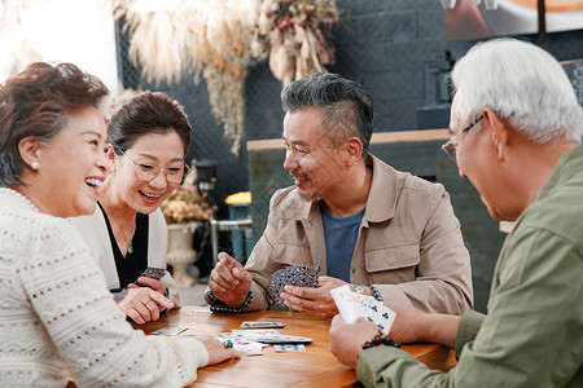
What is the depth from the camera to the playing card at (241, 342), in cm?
193.9
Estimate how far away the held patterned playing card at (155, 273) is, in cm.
251.5
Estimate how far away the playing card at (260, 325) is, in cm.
220.3
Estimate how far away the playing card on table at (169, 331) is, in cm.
216.7
